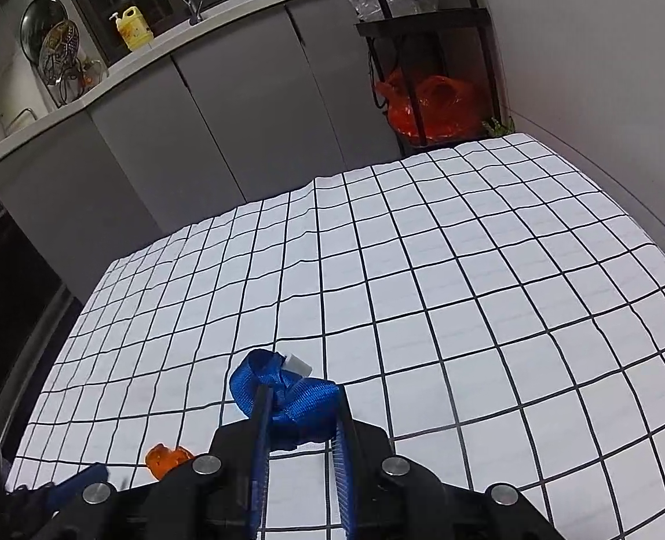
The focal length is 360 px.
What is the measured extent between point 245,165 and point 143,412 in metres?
0.953

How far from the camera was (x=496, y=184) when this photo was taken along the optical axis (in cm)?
35.1

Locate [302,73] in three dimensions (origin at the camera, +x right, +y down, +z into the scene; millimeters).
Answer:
(-73, -565, 906)

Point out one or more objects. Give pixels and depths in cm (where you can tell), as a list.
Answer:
- peel [167,460]
- blue strap [289,399]: 10.7 cm

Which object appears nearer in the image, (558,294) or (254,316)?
(558,294)

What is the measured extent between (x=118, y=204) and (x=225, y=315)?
93.4 cm

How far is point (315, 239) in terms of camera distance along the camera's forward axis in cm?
36.4

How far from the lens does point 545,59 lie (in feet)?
1.337

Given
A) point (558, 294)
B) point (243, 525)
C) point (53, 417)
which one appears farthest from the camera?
point (53, 417)

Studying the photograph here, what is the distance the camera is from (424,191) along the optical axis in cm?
37.7

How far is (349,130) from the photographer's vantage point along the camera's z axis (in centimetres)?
102.2

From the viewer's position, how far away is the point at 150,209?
3.774ft

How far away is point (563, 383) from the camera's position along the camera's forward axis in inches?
6.83

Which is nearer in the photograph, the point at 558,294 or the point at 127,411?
the point at 558,294

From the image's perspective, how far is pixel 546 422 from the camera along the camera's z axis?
16.0cm

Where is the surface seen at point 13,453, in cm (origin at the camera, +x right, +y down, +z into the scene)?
(-62.3, 33.8, 41.0)

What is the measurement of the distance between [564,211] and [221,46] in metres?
0.952

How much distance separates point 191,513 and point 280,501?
5.70 inches
